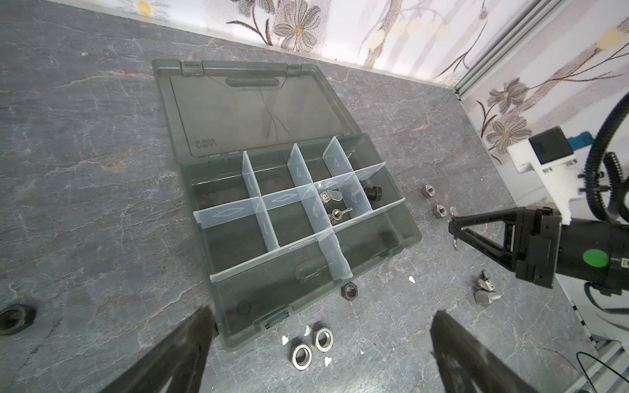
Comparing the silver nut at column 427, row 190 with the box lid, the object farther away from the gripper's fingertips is the silver nut.
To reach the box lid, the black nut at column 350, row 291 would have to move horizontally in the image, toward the left.
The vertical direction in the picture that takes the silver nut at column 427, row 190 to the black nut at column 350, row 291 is down.
